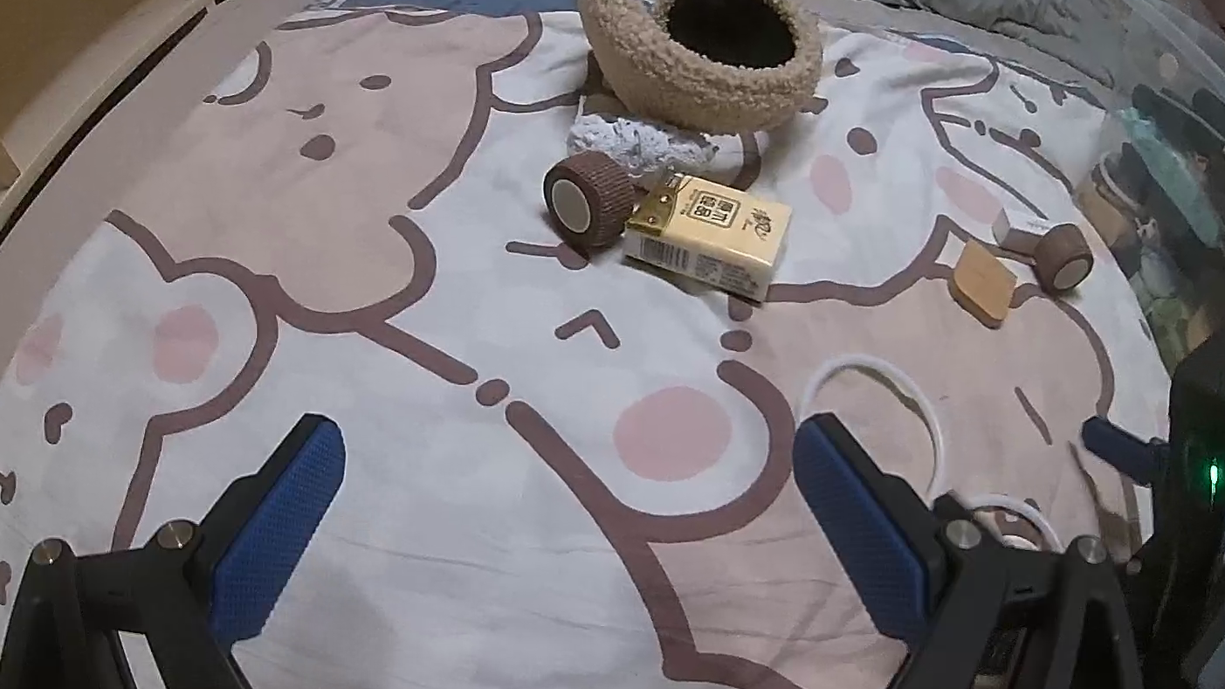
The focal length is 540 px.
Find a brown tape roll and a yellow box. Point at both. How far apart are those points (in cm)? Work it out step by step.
Brown tape roll: at (588, 198), depth: about 25.7 cm
Yellow box: at (710, 236), depth: about 24.2 cm
Difference in the image plane: about 5.9 cm
Depth difference = 25.7 - 24.2 = 1.5 cm
Distance = sqrt(difference in the image plane^2 + depth difference^2) = sqrt(5.9^2 + 1.5^2) = 6.1 cm
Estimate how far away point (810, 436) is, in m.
0.10
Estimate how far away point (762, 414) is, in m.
0.20
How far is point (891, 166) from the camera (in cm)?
30.2
